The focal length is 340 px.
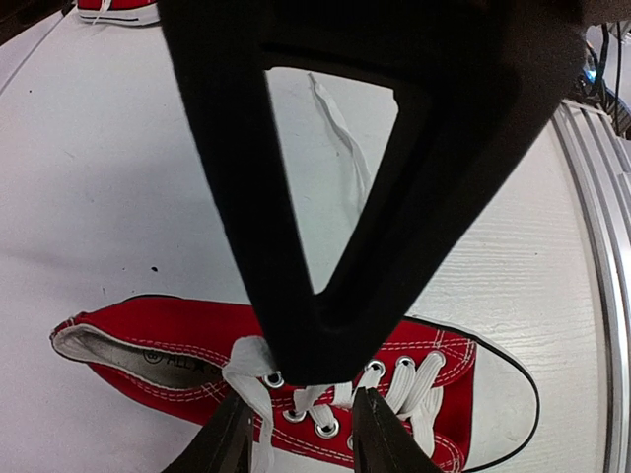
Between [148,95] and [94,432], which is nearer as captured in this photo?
[94,432]

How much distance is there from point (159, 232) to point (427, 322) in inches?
7.17

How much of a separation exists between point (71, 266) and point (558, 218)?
0.385 metres

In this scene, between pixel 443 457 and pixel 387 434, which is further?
pixel 443 457

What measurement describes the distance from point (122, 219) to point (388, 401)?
0.702 ft

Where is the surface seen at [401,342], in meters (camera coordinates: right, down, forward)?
(0.046, 0.055, 0.154)

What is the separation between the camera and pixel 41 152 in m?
0.260

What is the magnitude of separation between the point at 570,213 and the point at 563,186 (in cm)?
2.7

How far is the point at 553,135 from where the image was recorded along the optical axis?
0.262 metres

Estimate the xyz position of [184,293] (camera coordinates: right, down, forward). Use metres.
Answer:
(-0.078, 0.040, 0.202)

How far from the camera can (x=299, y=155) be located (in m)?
0.246

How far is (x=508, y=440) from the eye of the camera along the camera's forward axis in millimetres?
120

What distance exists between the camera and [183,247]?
21.5cm

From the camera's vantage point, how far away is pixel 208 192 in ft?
0.766

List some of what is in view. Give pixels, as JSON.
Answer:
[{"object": "crossed white laces", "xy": [330, 399]}]

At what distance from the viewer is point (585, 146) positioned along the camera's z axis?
0.801ft

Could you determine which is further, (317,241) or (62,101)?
(62,101)

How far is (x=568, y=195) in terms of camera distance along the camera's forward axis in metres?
0.232
